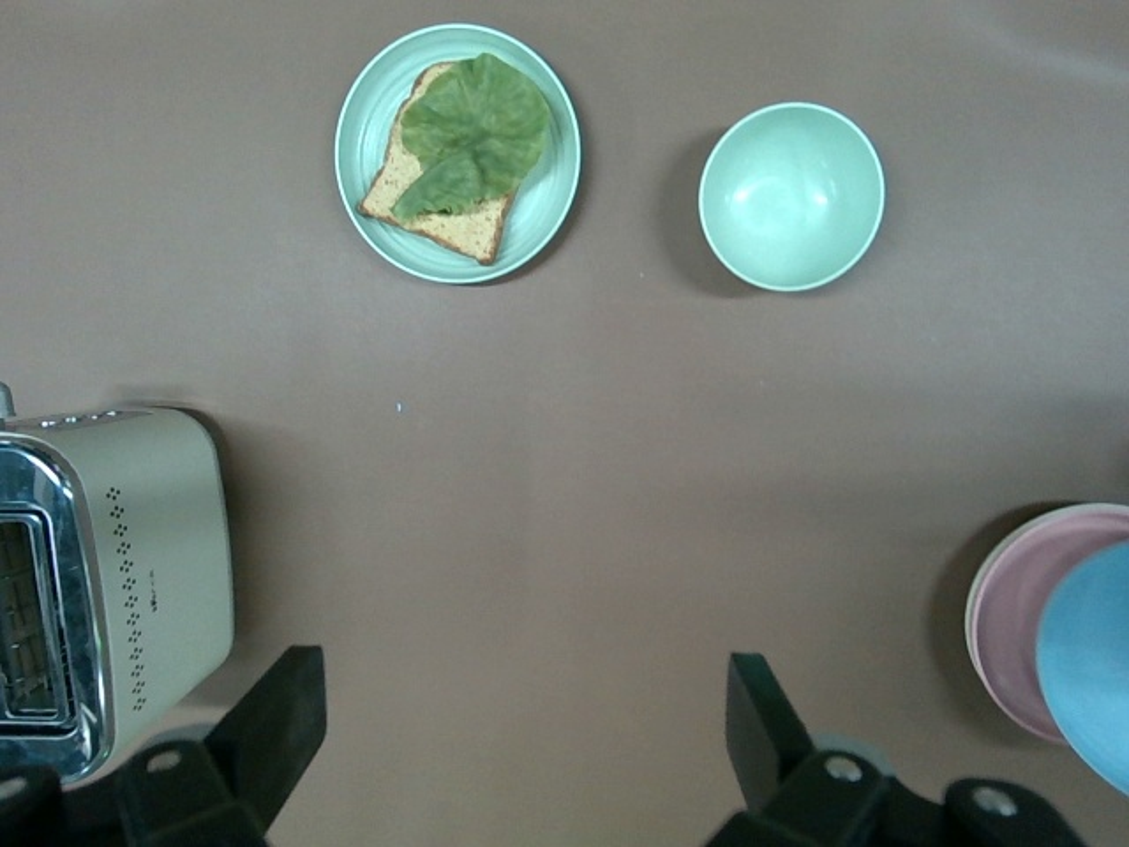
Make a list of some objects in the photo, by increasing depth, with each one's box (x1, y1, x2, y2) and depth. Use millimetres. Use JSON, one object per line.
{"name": "white toaster", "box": [0, 385, 233, 782], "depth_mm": 472}
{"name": "green lettuce leaf", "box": [393, 53, 549, 221], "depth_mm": 532}
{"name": "mint green bowl", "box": [699, 102, 886, 291], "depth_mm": 538}
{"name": "bread slice", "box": [358, 62, 515, 265], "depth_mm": 549}
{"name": "mint green plate", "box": [335, 25, 580, 284], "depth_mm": 551}
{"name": "pink bowl", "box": [965, 503, 1129, 743], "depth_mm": 551}

